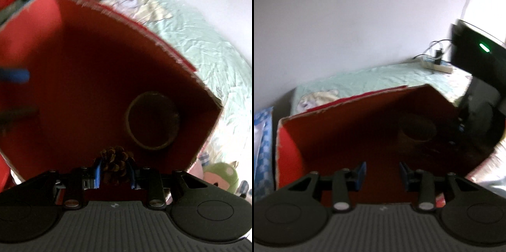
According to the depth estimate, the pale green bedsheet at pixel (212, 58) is 30.2 cm from the camera.
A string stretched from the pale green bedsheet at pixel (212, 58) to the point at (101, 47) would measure 29.4 cm.
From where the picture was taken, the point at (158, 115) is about 22.3 cm away.
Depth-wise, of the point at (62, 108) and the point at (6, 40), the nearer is the point at (6, 40).
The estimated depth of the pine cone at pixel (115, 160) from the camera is 13.1 cm.
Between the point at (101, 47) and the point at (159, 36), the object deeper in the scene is the point at (159, 36).
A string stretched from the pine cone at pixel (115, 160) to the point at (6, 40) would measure 22.8 cm.
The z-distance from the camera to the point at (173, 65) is 13.7 cm.
